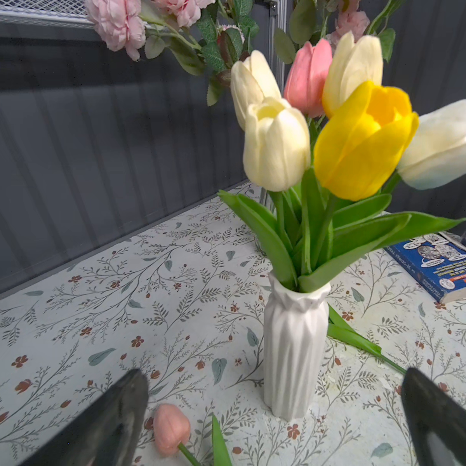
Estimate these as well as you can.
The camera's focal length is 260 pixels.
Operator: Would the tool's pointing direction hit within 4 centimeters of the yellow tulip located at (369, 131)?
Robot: No
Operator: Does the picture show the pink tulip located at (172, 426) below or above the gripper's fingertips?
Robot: Below
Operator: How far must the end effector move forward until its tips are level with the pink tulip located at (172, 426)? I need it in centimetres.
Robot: 9.0 centimeters
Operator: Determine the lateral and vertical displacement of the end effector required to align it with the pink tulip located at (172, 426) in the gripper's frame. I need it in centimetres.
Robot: 10.0 centimeters left and 19.3 centimeters down
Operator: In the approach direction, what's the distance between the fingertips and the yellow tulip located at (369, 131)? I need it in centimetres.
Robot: 3.6 centimeters
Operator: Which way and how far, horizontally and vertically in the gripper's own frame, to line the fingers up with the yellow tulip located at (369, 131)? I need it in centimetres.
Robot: 3.5 centimeters right and 7.6 centimeters up
